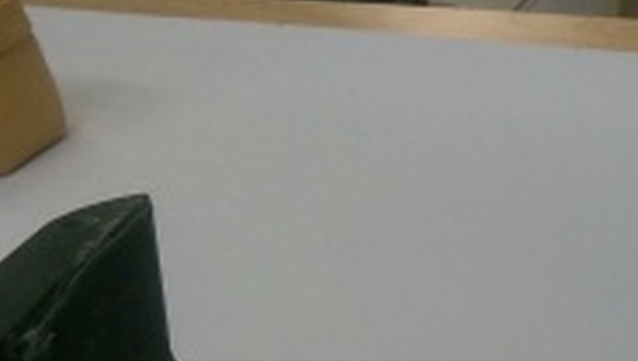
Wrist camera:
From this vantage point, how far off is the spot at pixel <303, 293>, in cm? 28.0
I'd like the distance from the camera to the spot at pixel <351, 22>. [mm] 569
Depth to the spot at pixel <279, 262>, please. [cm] 29.9
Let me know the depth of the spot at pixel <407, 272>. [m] 0.279
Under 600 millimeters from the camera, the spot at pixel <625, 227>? yes
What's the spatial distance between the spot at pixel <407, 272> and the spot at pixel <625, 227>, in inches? 3.4
